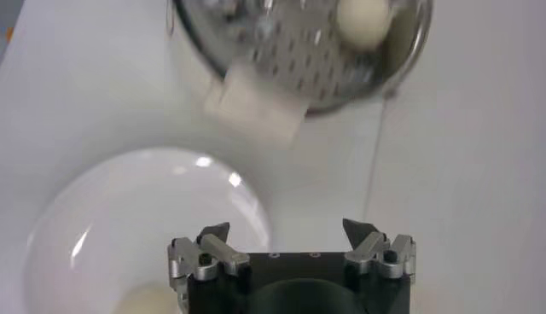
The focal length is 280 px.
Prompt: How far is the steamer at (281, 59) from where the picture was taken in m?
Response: 0.33 m

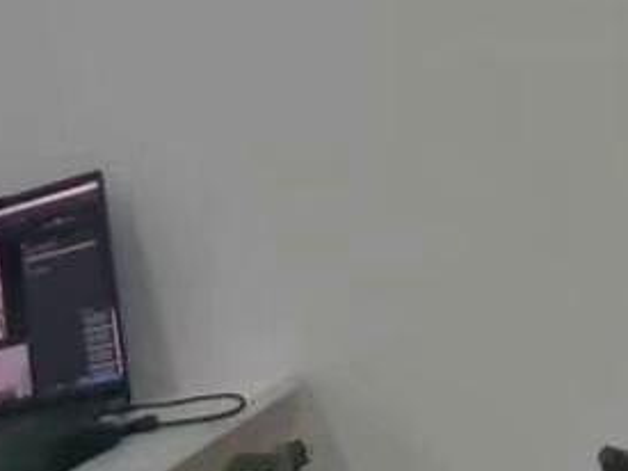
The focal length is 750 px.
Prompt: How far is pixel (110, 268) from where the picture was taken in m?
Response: 0.87 m

